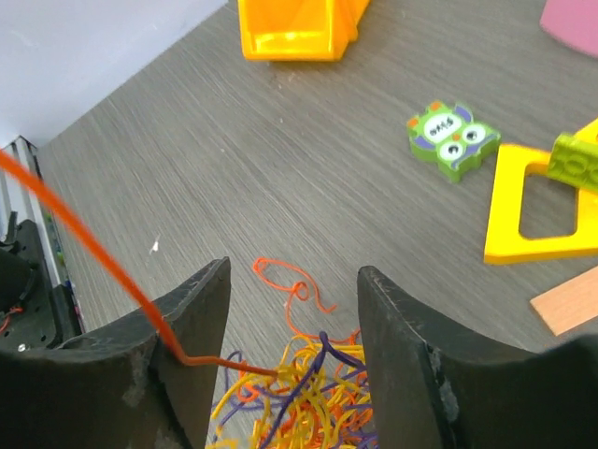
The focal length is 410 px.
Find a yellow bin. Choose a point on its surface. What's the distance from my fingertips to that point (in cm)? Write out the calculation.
Where the fingertips would meet: at (292, 271), depth: about 14.9 cm
Yellow bin: at (316, 35), depth: about 42.4 cm
Ahead = object depth - fingertip depth = 42.4 - 14.9 = 27.5 cm
Right of the fingertips: about 2.0 cm
Down from the fingertips: about -21.8 cm
Distance = sqrt(ahead^2 + right^2 + down^2) = sqrt(27.5^2 + 2.0^2 + (-21.8)^2) = 35.1 cm
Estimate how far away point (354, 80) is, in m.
0.432
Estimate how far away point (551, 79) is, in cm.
34.5
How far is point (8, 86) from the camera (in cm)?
59.3
